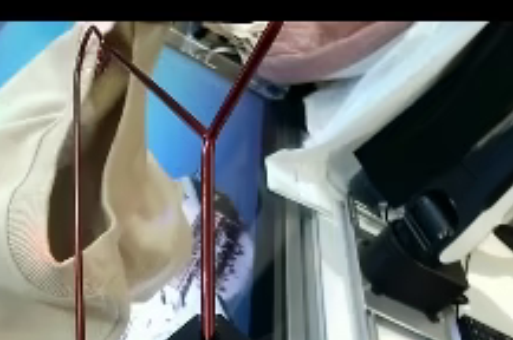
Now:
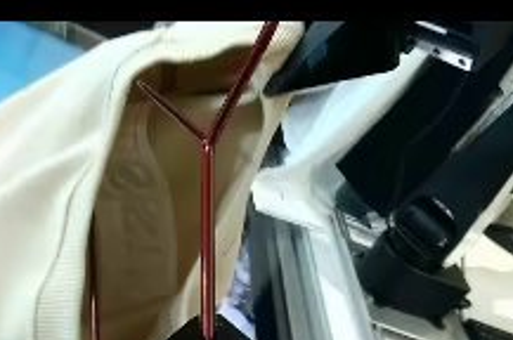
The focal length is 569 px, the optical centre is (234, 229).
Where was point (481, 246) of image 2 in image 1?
[488, 246]
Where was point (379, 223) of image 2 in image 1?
[389, 213]
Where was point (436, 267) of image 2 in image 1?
[435, 261]
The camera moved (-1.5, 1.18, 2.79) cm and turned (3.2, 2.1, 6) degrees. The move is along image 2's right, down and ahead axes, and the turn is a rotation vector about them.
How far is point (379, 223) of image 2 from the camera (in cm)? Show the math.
Same point in image 1: (389, 213)
Lens distortion: small
Without the rotation = (389, 213) rotated by (-3.2, -2.1, -6) degrees = (366, 230)
Parallax in x = 366 - 379 = -13 px
Pixels from centre = 366 - 234 = 132 px
Depth = (focal length * move right - pixels from centre * move ahead) / parallax = (569 * (-1.5) - 132 * 2.79) / (-13) = (-853.5 - 368.28) / (-13) = -1221.78 / (-13) = 94.0 cm
